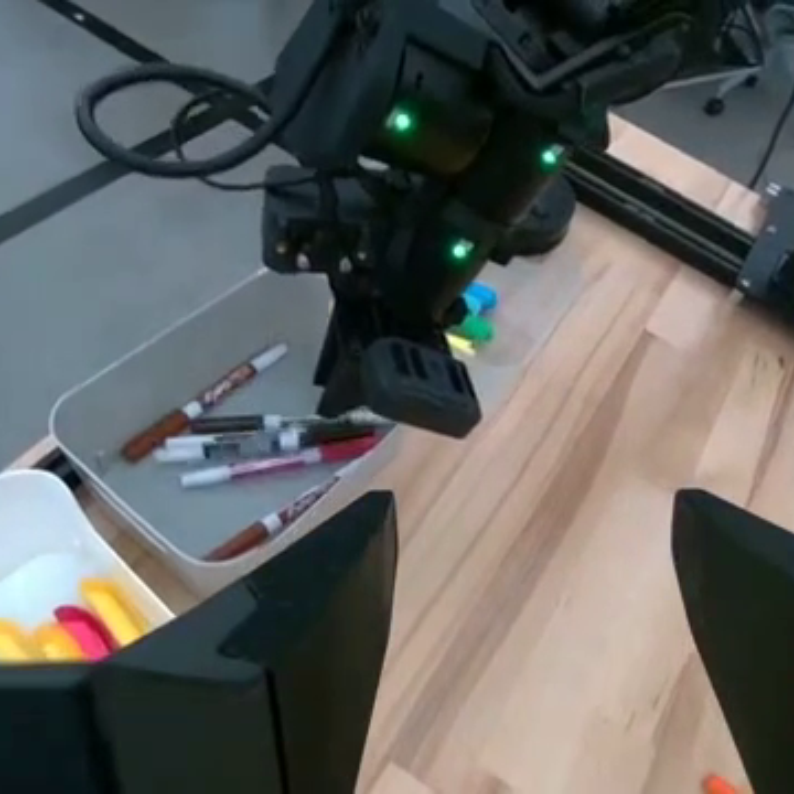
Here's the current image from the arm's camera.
Query: Mirror this picture across its vertical midline: is the yellow highlighter at column 56, row 642 now left or right of centre?
Result: Right
Query: To open up the sideways distance to the yellow marker at column 104, row 596, should the arm shift left or right as seen by the wrist camera?
Result: Right
Query: If arms enter from the left and right edges of the photo and the nearer arm always does the grasp, should the right arm take the yellow marker at column 104, row 596?
Result: No
Query: Splitting the photo into two halves along a vertical line through the gripper, is the yellow highlighter at column 56, row 642 missing from the right or left part?
Result: Right
